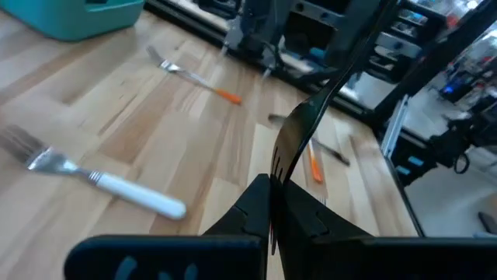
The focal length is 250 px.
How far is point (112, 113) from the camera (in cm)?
30.2
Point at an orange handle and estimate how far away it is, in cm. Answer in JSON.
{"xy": [231, 97], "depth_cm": 44.2}
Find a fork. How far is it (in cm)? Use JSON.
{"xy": [166, 65], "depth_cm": 42.0}
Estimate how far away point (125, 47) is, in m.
0.402
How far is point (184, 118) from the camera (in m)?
0.354
